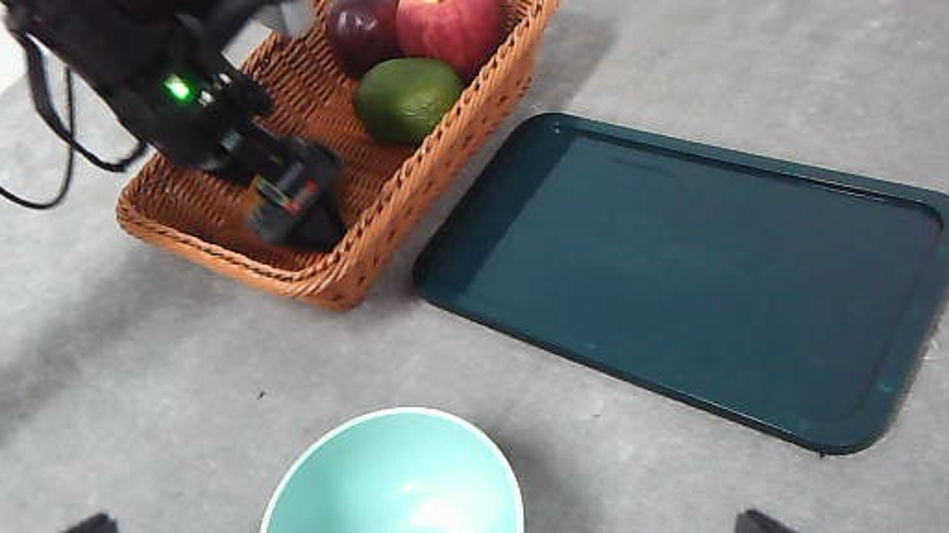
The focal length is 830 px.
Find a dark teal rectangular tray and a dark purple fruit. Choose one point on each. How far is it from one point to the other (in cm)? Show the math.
Dark teal rectangular tray: at (690, 274), depth ≈ 45.2 cm
Dark purple fruit: at (365, 28), depth ≈ 56.5 cm
Difference across the image ≈ 25.4 cm
Depth difference = 56.5 − 45.2 = 11.3 cm
Total distance = √(difference across the image² + depth difference²) = √(25.4² + 11.3²) = 27.8 cm
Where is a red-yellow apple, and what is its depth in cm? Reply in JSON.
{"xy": [446, 12], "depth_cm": 53.2}
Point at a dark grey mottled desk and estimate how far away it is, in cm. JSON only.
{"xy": [705, 8], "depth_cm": 57.8}
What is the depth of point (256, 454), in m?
0.47
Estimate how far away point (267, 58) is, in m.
0.59
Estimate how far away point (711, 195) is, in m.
0.48
